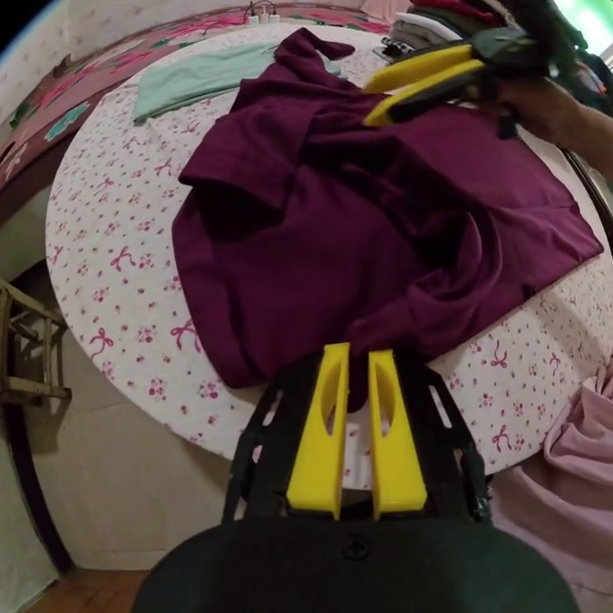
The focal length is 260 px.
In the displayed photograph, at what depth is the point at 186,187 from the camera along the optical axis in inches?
9.69

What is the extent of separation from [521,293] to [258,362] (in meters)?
0.284

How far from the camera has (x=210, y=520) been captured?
0.709m

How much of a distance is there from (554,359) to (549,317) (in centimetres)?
5.6

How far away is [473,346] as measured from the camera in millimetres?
206

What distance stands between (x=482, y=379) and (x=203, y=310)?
248 mm

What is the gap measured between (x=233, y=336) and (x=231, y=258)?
0.064 m

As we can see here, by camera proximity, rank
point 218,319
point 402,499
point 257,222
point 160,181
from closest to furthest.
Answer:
point 402,499 → point 218,319 → point 257,222 → point 160,181

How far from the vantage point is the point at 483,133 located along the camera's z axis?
343 millimetres

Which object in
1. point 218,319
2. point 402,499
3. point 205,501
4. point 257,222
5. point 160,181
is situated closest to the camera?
point 402,499

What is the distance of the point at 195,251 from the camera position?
7.58 inches

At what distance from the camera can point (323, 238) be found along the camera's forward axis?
206 millimetres

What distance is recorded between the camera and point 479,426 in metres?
0.179

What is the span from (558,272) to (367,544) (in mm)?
410

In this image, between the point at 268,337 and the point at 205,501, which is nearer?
the point at 268,337

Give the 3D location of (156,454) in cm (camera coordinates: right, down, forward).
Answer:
(-59.3, 51.3, 77.6)

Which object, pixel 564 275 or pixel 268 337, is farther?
pixel 564 275

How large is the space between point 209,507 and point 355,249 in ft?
3.345

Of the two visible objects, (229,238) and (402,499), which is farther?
(229,238)

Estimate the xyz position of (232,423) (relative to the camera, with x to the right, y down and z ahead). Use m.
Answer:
(-0.057, 0.082, 0.173)

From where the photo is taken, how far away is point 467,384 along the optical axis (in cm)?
19.3

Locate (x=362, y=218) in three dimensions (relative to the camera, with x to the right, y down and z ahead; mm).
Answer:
(46, -78, 215)

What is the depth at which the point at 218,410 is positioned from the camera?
176 mm
